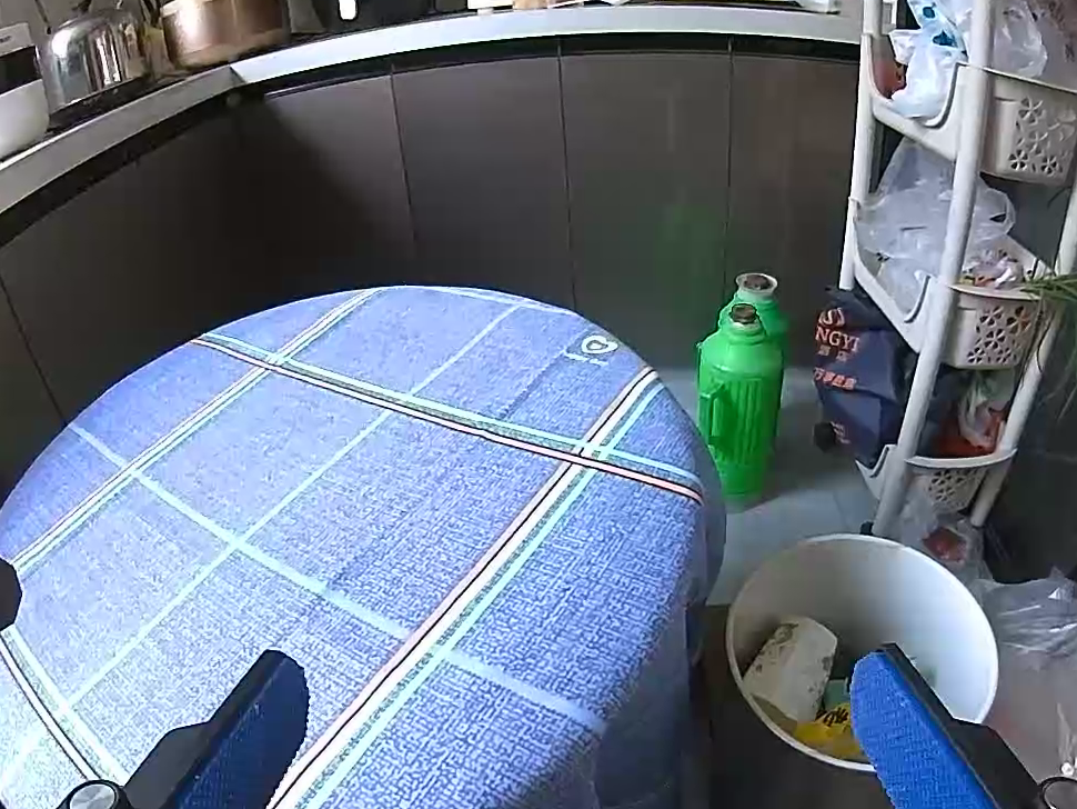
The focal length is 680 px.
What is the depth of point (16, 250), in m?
0.567
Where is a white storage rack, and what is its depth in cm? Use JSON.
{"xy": [1018, 119], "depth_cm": 59.7}
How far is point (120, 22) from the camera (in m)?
0.854
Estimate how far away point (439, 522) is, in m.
0.392
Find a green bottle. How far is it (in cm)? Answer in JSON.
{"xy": [741, 360], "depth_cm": 100.7}
